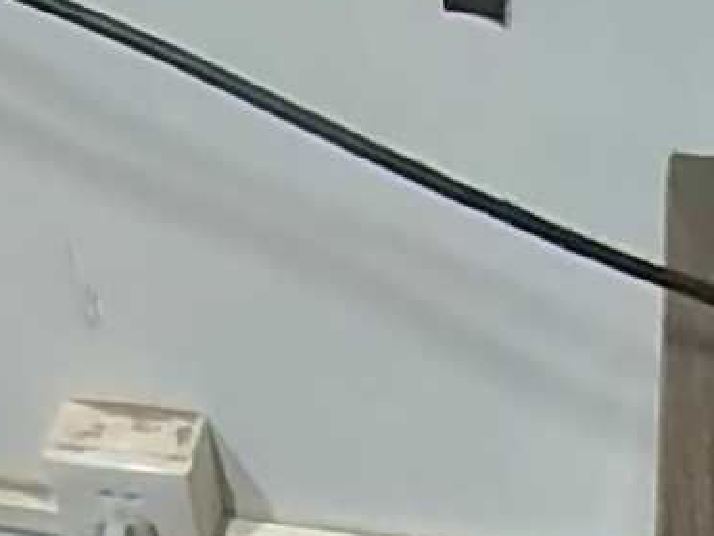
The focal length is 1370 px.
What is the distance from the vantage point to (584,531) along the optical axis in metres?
0.769

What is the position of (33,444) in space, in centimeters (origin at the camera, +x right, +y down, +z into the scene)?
(-18.0, 9.8, 77.4)

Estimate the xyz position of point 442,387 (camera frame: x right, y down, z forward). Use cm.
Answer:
(4.4, 6.1, 70.5)

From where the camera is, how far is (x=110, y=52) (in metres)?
0.534

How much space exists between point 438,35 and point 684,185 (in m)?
0.118

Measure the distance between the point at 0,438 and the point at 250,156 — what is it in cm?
29.0

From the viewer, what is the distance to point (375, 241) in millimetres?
608

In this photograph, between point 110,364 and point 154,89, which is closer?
point 154,89

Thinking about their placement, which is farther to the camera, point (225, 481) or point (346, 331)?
point (225, 481)

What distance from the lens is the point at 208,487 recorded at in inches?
29.02

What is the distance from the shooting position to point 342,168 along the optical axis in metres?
0.564

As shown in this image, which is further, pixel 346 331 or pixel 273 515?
pixel 273 515

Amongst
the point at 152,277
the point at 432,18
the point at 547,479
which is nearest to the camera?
the point at 432,18

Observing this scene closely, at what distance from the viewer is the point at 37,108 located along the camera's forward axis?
0.590m

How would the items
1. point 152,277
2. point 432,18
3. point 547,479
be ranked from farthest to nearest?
1. point 547,479
2. point 152,277
3. point 432,18

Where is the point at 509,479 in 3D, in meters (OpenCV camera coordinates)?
(0.083, 0.115, 0.749)

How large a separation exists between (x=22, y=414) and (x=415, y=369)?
22.5 cm

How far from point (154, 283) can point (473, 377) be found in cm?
16.6

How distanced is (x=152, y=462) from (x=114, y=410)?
43 mm

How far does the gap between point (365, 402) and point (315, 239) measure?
13.6cm

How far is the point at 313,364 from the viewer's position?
0.702m

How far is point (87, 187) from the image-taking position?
2.063 feet

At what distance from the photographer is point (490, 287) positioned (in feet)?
2.065
